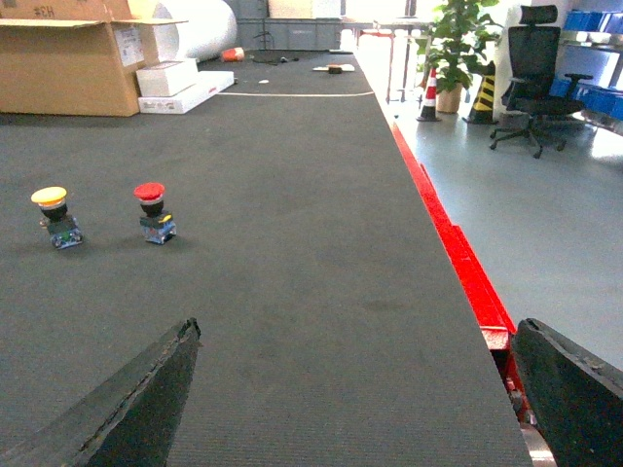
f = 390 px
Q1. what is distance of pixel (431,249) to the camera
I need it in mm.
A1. Approx. 544 mm.

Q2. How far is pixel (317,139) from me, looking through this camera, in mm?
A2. Approx. 984 mm.

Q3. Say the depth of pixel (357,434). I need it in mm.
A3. Approx. 309 mm.

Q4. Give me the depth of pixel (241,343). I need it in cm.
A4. Approx. 38.6 cm.

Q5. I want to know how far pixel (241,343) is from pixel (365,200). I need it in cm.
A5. Approx. 37.6 cm.

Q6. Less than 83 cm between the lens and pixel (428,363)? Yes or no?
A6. Yes.

